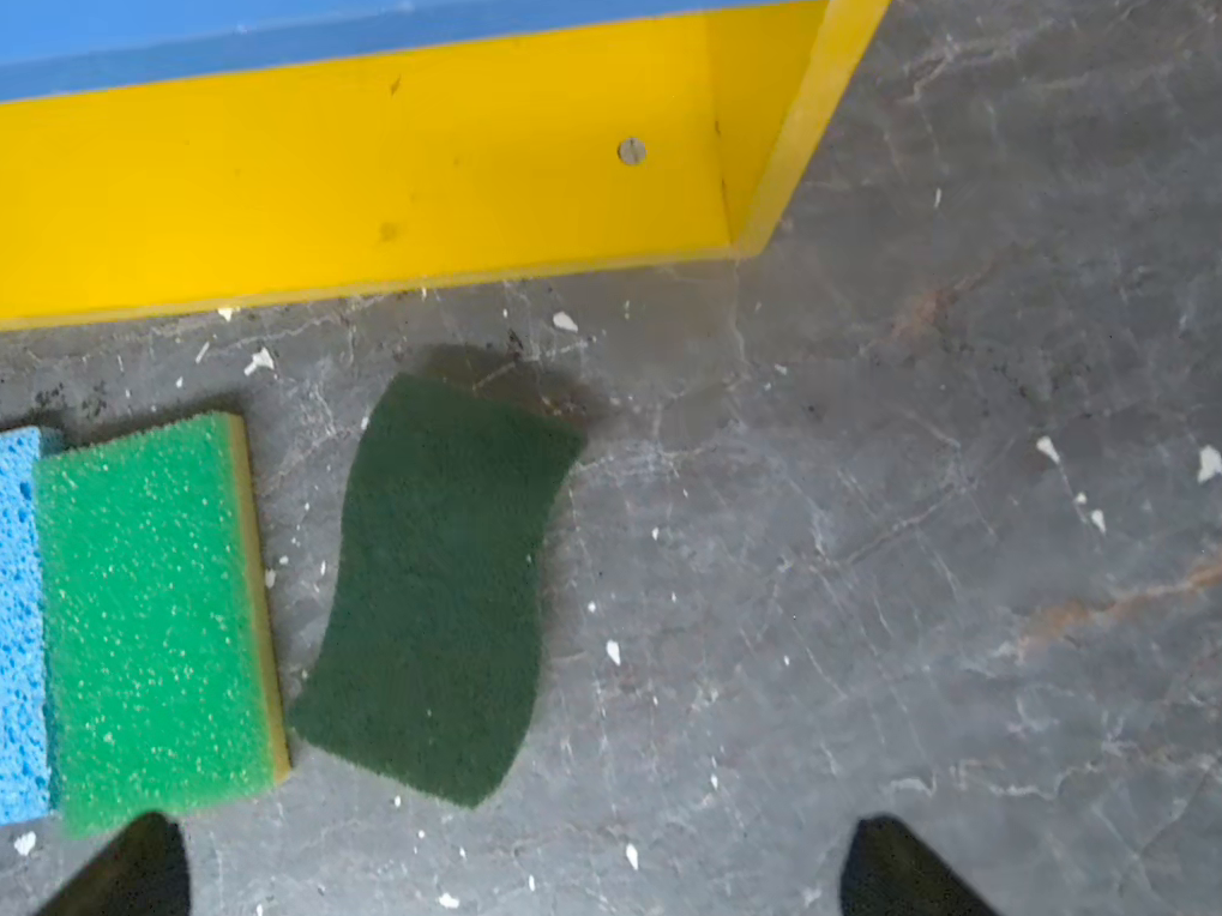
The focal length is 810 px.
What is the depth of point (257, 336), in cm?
29.6
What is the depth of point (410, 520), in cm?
25.2
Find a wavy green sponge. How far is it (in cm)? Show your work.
Pixel: (432, 591)
Endpoints: (341, 567), (538, 615)
Apparent span = sqrt((538 - 341)^2 + (615 - 567)^2) = 203 px
Actual span ≈ 6.3 cm
Depth = focal length * actual span / apparent span = 810 * 6.3 / 203 = 25.1 cm
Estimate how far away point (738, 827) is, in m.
0.247
